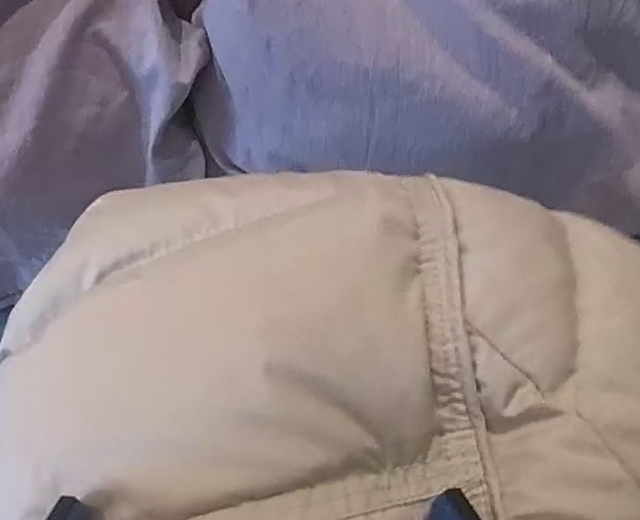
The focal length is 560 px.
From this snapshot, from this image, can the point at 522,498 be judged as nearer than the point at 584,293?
Yes

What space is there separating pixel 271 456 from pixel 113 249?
0.07 meters

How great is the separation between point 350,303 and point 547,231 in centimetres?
6.0

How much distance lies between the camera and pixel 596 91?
305mm

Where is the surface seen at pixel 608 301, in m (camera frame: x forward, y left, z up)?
(0.129, -0.074, -0.007)

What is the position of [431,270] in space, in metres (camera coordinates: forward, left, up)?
(0.132, -0.026, -0.002)

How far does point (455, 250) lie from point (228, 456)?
71 millimetres

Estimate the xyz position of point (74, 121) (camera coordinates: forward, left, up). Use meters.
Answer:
(0.293, 0.136, 0.084)

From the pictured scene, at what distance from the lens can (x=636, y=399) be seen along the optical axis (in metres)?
0.11

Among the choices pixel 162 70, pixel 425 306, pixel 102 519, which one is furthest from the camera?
pixel 162 70

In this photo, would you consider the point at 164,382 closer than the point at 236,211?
Yes

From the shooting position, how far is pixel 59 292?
5.19 inches

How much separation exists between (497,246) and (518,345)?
2.6 cm

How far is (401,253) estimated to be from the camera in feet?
0.43

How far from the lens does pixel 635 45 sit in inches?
11.89

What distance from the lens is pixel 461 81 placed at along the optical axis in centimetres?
28.9

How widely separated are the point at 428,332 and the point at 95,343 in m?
0.08

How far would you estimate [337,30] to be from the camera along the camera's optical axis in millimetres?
278

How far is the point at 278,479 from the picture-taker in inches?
4.17

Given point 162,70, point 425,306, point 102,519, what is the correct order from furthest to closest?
1. point 162,70
2. point 425,306
3. point 102,519

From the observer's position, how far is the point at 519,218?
0.466 feet

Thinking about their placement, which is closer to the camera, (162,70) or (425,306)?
(425,306)
